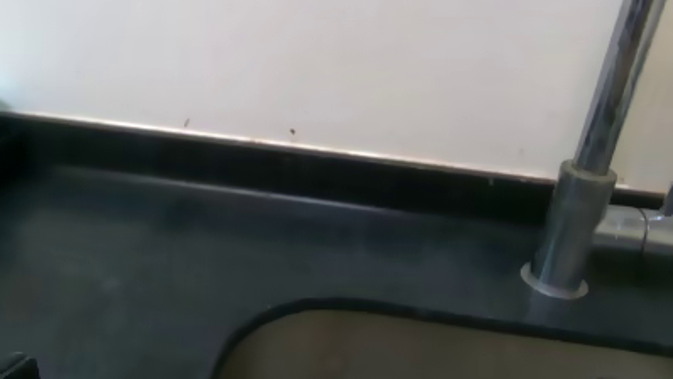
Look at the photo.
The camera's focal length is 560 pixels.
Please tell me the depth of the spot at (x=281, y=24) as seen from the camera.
Its depth is about 0.450 m.
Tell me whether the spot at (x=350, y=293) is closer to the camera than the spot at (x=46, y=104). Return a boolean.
True
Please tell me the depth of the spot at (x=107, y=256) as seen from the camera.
0.394 m or so.
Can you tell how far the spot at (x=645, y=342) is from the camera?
0.360 m.
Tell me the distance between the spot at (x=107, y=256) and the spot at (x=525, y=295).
That's roughly 0.299 m.
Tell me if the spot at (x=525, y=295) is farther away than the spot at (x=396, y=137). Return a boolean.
False
